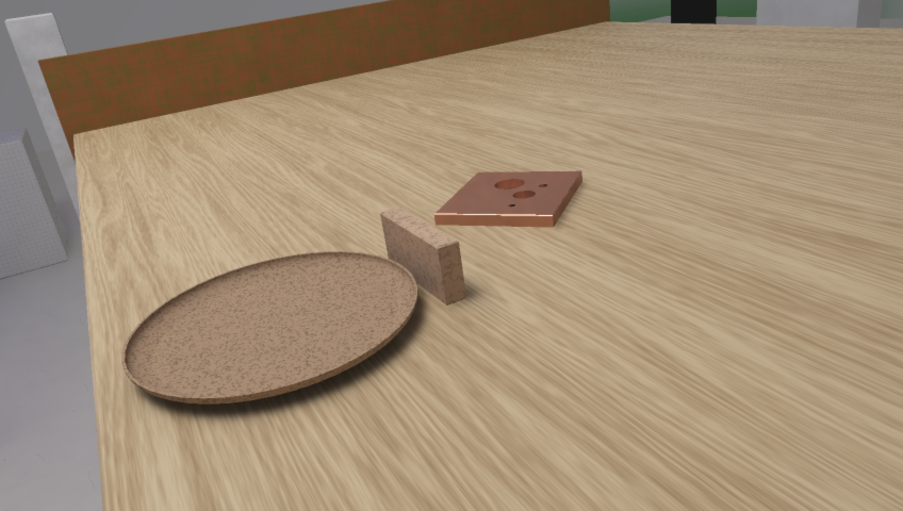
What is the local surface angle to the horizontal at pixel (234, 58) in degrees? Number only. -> 90
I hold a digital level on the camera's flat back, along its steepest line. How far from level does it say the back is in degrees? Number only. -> 66
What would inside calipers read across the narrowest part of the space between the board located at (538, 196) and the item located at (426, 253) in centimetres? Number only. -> 5.3
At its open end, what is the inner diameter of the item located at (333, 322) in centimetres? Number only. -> 14.7
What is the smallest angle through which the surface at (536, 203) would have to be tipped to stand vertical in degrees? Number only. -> 89
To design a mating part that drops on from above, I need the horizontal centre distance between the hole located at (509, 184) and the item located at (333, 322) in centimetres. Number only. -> 21.4
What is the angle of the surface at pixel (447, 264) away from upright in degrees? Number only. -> 0
